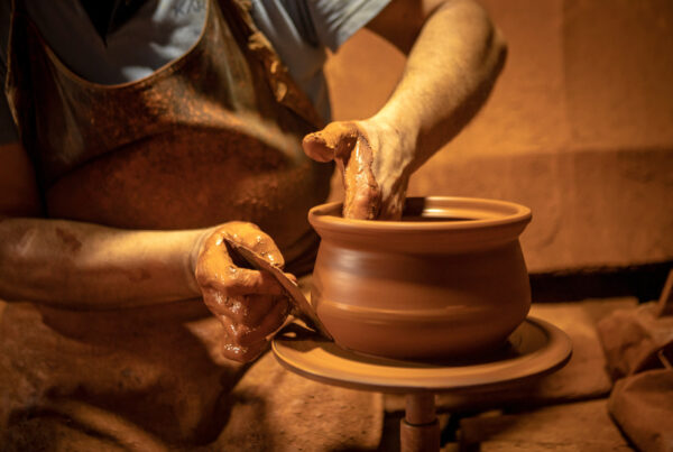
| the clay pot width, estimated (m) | 0.180 |
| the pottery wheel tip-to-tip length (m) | 0.240 |
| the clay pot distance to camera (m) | 0.867 |
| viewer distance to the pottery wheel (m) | 0.844 |
